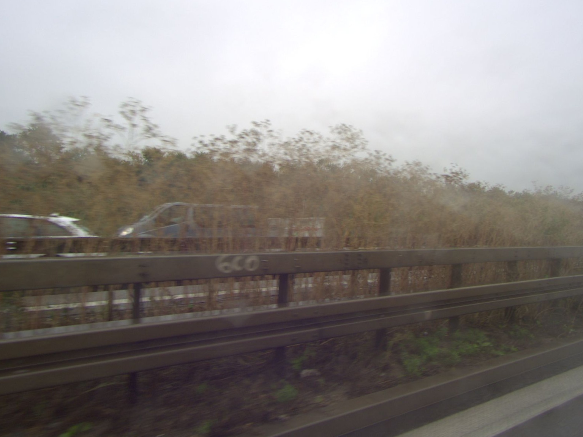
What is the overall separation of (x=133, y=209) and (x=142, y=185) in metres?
0.42

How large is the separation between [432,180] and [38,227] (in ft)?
14.3

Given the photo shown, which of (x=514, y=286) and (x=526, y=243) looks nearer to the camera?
(x=514, y=286)

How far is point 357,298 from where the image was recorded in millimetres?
3859

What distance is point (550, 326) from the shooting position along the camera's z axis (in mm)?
5331

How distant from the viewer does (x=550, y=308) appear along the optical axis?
20.7 ft

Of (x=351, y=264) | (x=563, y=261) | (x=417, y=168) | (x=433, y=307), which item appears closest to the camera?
(x=351, y=264)

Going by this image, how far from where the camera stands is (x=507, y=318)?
5.48 m

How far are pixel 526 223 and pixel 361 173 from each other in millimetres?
3411

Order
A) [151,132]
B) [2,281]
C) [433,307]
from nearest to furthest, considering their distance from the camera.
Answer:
[2,281]
[151,132]
[433,307]

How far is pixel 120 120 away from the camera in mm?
3450

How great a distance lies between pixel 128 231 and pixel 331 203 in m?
2.22

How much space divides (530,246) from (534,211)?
1.42 m

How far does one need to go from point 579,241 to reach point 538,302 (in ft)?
6.09

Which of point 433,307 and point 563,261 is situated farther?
point 563,261

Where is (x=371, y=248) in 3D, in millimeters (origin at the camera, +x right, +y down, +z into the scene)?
(862, 316, 4113)

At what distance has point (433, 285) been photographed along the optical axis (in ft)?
15.6

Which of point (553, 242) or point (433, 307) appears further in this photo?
point (553, 242)

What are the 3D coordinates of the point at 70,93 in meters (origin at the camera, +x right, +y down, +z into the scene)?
(-1.80, -0.98, 2.97)

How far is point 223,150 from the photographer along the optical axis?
14.1 ft

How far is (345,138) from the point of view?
15.3 ft

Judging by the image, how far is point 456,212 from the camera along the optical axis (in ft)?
17.0

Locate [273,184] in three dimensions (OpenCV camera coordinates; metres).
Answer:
(-0.18, -0.33, 3.78)
